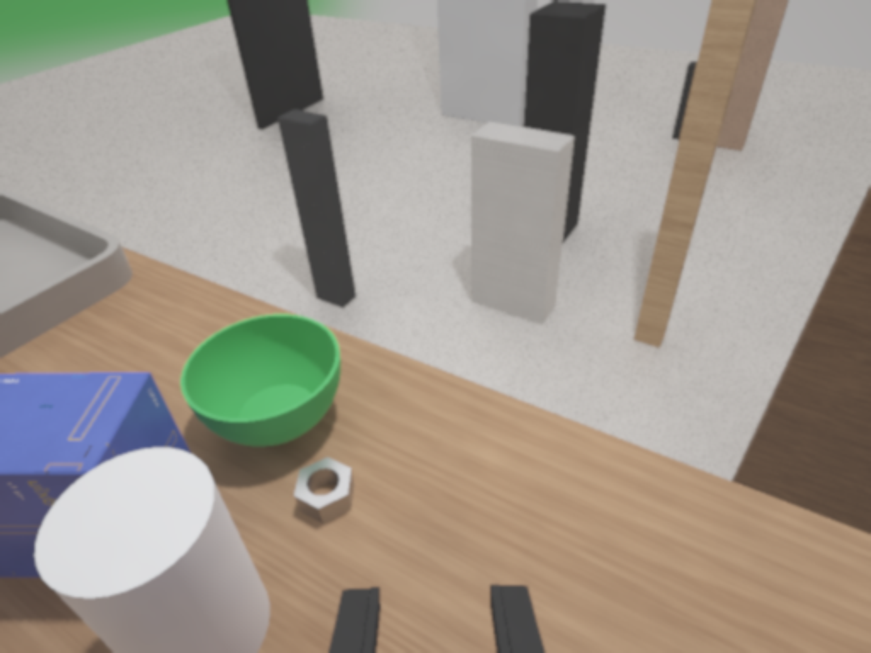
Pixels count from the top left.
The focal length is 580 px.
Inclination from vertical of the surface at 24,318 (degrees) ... 0 deg
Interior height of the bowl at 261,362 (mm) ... 39 millimeters
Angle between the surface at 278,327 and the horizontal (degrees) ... 83 deg
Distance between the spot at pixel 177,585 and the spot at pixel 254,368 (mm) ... 178 millimeters
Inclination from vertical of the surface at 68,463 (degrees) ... 88 deg
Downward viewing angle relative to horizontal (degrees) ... 40 deg
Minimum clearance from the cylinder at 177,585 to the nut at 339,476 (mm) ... 35 millimeters
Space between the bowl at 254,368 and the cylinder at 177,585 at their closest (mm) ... 50 millimeters
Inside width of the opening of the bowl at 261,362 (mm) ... 79 millimeters
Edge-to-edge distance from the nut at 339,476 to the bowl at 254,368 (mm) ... 19 millimeters
